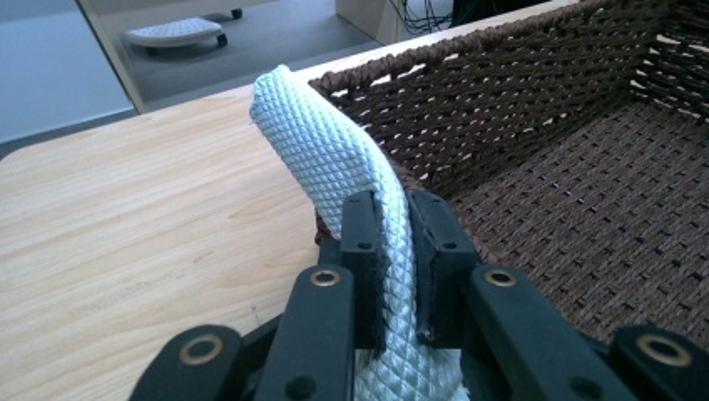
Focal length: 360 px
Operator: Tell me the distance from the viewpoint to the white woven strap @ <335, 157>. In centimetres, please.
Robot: 13.1cm
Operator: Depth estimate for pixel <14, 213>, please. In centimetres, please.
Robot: 28.1cm
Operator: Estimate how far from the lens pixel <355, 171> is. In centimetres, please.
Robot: 12.3cm
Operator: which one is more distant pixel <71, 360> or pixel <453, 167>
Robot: pixel <453, 167>
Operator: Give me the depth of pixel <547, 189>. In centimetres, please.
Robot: 28.4cm
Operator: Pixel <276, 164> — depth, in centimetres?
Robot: 31.9cm
